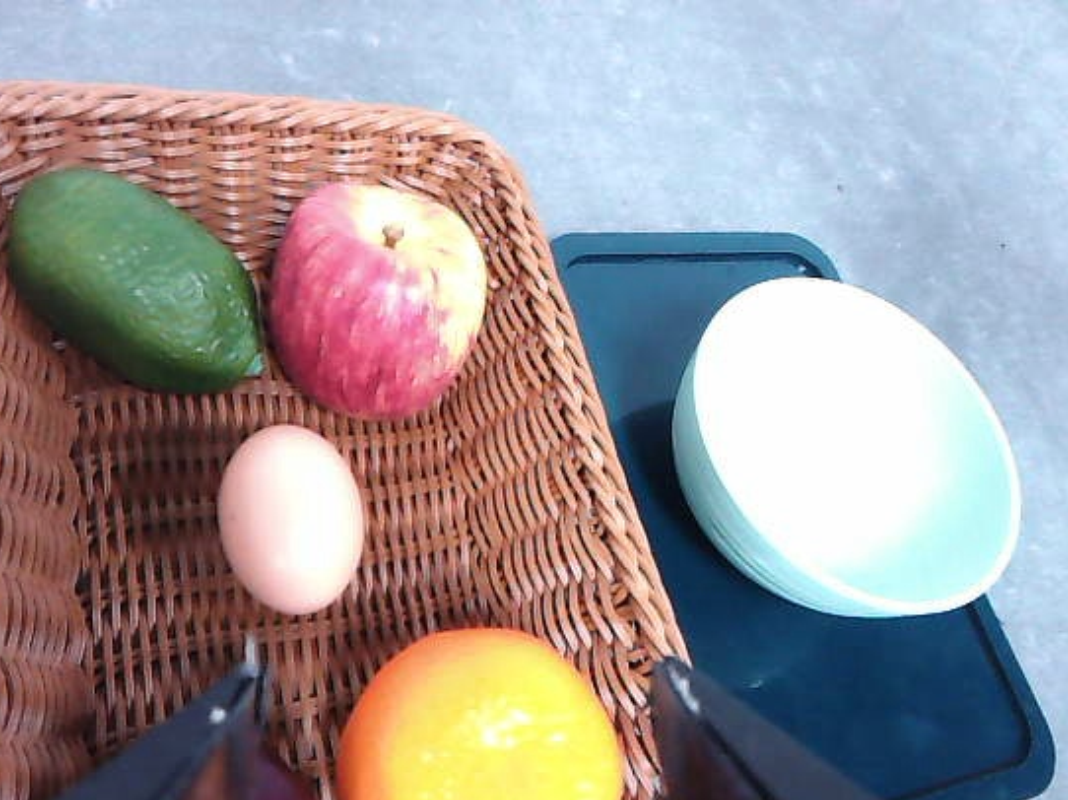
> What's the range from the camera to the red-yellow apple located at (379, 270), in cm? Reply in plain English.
The red-yellow apple located at (379, 270) sits 26.9 cm from the camera.
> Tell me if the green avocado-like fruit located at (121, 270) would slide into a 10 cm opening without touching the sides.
yes
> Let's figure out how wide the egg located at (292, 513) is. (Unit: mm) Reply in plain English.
A gripper closing on the egg located at (292, 513) needs an opening of about 43 mm.
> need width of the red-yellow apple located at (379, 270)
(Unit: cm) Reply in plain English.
To grasp the red-yellow apple located at (379, 270), the gripper must open about 6.7 cm.
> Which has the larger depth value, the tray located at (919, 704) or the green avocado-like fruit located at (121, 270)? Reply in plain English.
Seen from the camera, of the tray located at (919, 704) and the green avocado-like fruit located at (121, 270) the further one is the tray.
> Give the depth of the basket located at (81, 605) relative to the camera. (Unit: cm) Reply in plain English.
In this image, the depth of the basket located at (81, 605) is roughly 26.9 cm.
